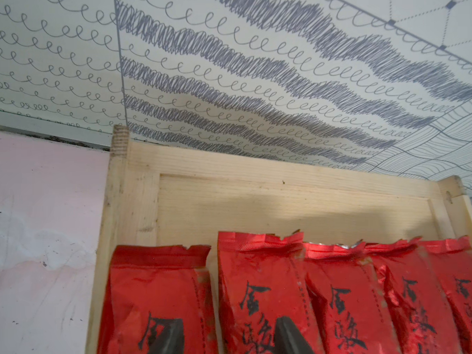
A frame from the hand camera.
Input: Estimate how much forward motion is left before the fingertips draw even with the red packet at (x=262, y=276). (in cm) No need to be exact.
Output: Looks like 3 cm.
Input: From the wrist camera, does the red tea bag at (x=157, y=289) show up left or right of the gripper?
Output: Should be left.
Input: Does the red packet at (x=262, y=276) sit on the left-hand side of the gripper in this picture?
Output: no
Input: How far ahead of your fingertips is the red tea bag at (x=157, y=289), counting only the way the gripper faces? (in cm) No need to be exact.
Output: About 1 cm along the axis.
